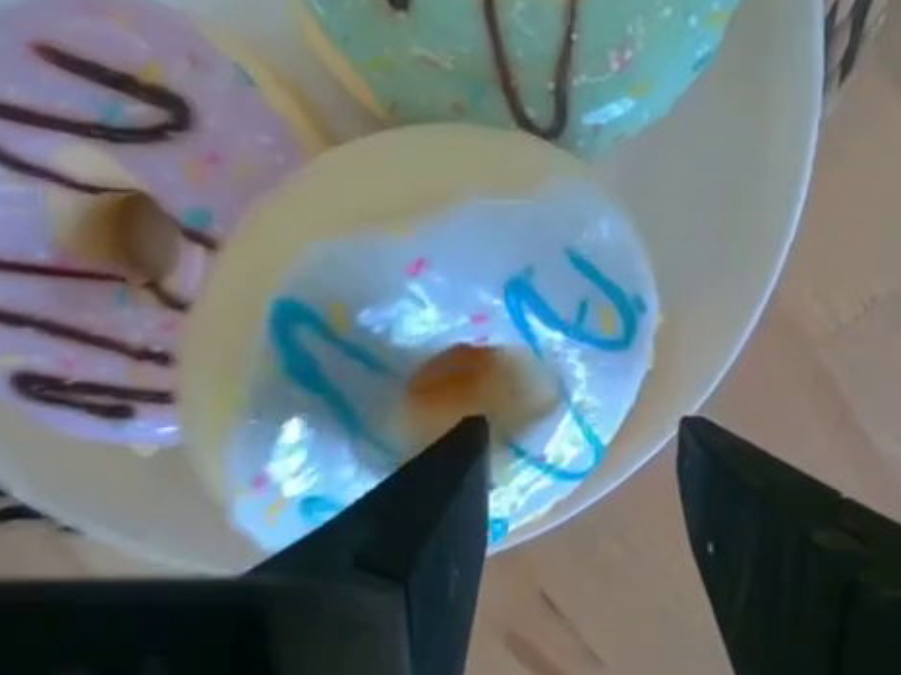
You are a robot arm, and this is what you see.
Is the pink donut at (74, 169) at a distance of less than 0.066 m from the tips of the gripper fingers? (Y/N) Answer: N.
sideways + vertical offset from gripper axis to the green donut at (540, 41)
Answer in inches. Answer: 0.4 in to the left, 2.6 in up.
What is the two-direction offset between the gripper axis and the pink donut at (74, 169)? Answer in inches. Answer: 3.5 in to the left, 1.8 in up.
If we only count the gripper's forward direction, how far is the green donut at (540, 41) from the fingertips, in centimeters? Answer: About 1.2 cm.
